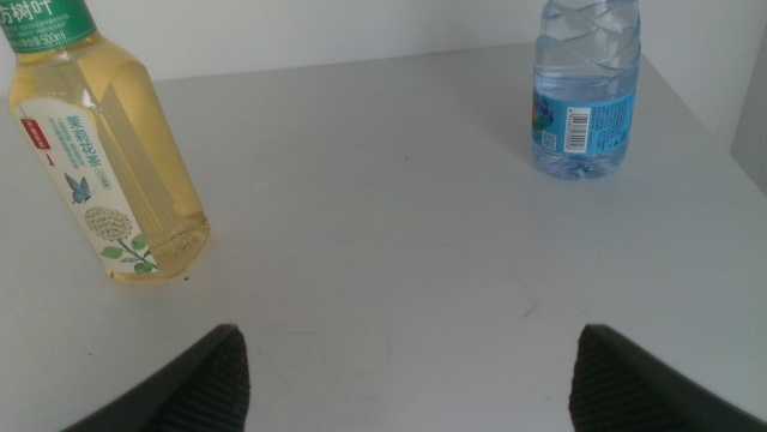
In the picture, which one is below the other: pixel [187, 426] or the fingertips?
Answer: pixel [187, 426]
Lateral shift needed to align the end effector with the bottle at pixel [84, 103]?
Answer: left by 15.7 cm
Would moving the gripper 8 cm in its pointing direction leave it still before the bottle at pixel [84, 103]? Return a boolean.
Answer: true
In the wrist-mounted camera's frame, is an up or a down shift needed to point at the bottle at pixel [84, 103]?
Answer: up
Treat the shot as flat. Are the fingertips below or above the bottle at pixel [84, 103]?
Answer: below
